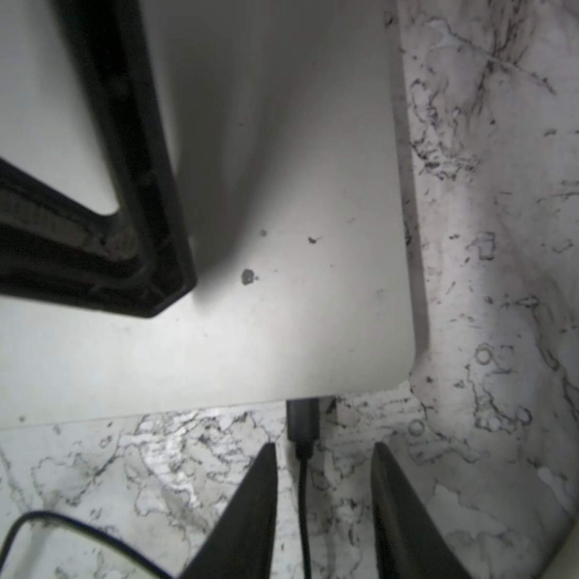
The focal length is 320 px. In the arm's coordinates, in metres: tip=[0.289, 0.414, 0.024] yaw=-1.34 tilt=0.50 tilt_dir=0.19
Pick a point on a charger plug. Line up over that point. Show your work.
Charger plug: pixel (303, 420)
Spot straight below the gripper: (327, 445)
Offset right in the picture: about -0.007 m
Offset up in the picture: about 0.012 m
Picture right, in the arm's axes = (cos(yaw), sin(yaw)) = (cos(-1.34), sin(-1.34)) = (0.229, -0.973)
Picture up, in the arm's axes = (-sin(yaw), cos(yaw)) = (0.973, 0.229)
Move = offset right * picture right + offset up * picture up = -0.007 * (0.229, -0.973) + 0.012 * (0.973, 0.229) = (0.010, 0.010) m
New position = tip + move = (0.289, 0.414) + (0.010, 0.010) = (0.299, 0.424) m
Distance to move = sqrt(0.010^2 + 0.010^2) = 0.014 m
Lined up before moving (within 0.02 m)? 0.014 < 0.02, so yes
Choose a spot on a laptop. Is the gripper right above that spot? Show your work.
Laptop: pixel (275, 310)
Spot straight below the gripper: (327, 445)
Offset right in the picture: about -0.016 m
Offset up in the picture: about 0.043 m
Picture right, in the arm's axes = (cos(yaw), sin(yaw)) = (cos(-1.34), sin(-1.34)) = (0.229, -0.973)
Picture up, in the arm's axes = (-sin(yaw), cos(yaw)) = (0.973, 0.229)
Move = offset right * picture right + offset up * picture up = -0.016 * (0.229, -0.973) + 0.043 * (0.973, 0.229) = (0.038, 0.025) m
New position = tip + move = (0.289, 0.414) + (0.038, 0.025) = (0.327, 0.439) m
Distance to move = sqrt(0.038^2 + 0.025^2) = 0.045 m
Lined up (within 0.02 m)? 0.045 >= 0.02, so no
